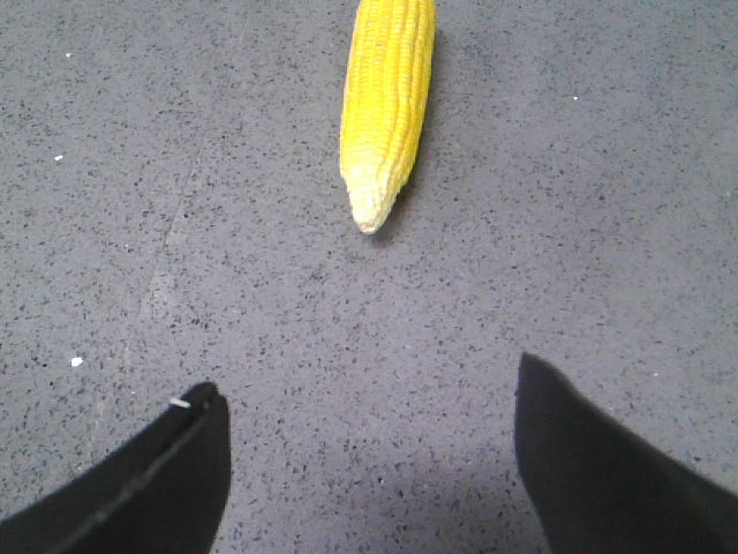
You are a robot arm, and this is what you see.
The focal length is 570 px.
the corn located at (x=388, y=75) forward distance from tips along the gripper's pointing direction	23.0 centimeters
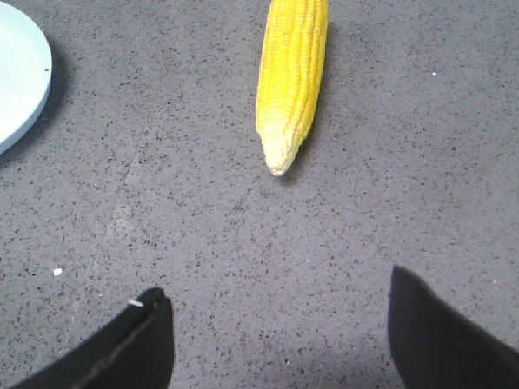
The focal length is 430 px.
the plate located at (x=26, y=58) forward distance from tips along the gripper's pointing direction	27.9 centimeters
